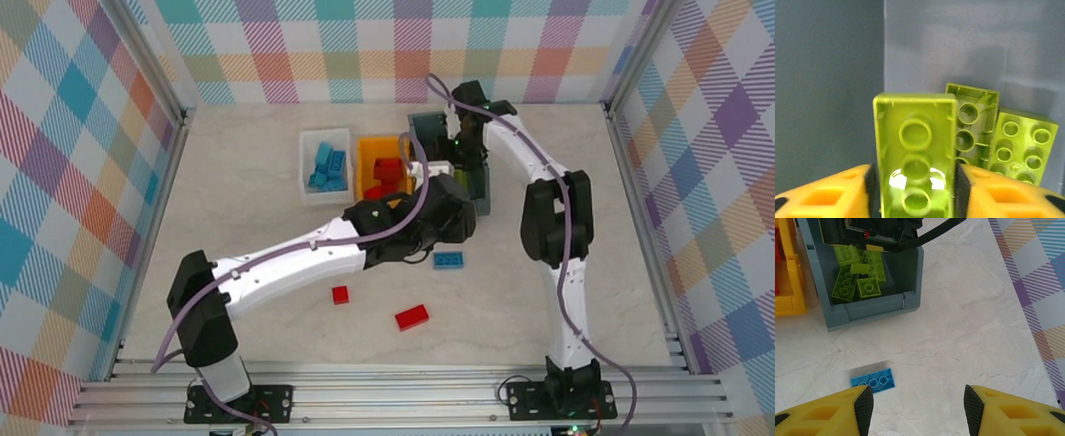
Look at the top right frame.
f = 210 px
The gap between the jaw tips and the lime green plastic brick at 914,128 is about 0.9 in.
